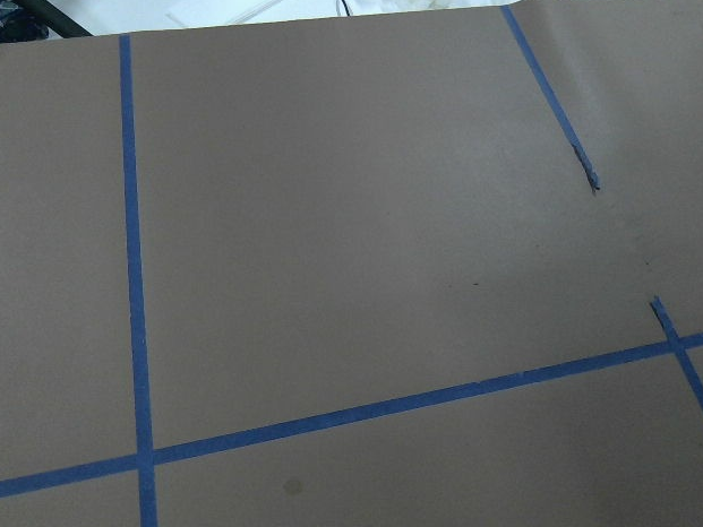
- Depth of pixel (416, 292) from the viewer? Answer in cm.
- 41.5 cm
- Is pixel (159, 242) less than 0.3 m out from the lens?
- nope
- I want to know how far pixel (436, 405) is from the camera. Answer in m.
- 0.376 m
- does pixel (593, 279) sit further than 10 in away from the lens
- yep
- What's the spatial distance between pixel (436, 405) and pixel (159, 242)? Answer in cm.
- 24.6 cm
